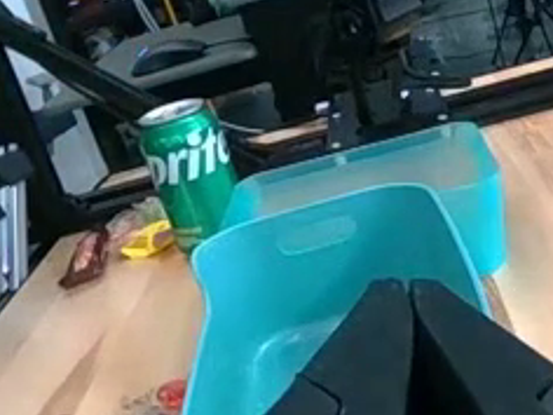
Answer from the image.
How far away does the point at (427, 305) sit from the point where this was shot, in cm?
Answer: 9.3 cm
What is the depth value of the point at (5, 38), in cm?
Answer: 74.2 cm
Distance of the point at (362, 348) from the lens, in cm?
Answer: 8.1 cm
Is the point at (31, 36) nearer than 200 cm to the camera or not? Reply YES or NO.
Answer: YES
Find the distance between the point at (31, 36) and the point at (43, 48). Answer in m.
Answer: 0.015 m
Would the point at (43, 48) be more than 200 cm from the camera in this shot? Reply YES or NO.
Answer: NO
